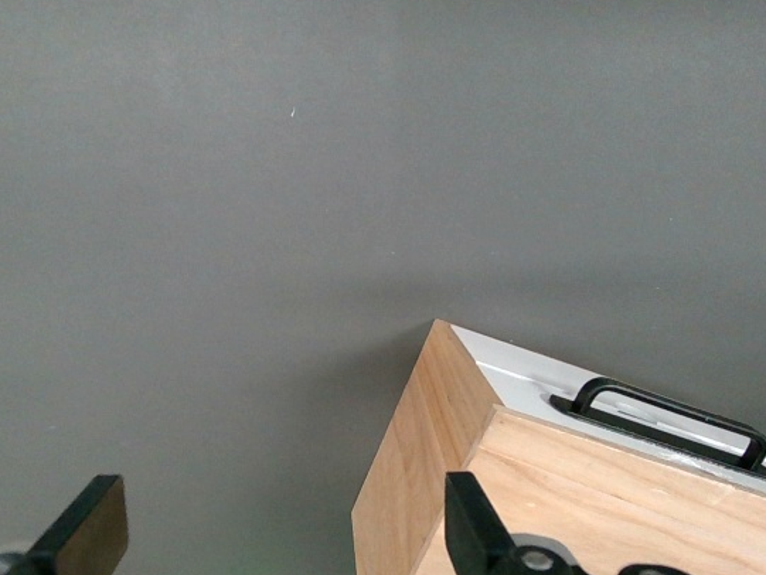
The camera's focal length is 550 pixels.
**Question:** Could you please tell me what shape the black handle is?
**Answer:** It is a long bar bent at both ends, like a flattened arch.

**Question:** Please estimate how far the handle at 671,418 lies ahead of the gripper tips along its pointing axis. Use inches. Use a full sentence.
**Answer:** Counting only the direction the gripper points, the handle at 671,418 is ahead of the jaw tips by 11.9 inches.

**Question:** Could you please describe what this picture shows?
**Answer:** A robot gripper's dark fingers are at the bottom edge, near a light wooden box-like object with a white panel and a black handle, all against a plain grey surface.

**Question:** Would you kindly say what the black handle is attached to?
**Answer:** The white panel of the wooden object

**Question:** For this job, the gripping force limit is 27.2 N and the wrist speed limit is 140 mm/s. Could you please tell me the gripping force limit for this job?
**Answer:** The gripping force limit is 27.2 N.

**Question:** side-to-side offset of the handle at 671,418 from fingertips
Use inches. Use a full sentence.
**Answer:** To be in line with the handle at 671,418, the fingertips should slide 12.3 inches to the right.

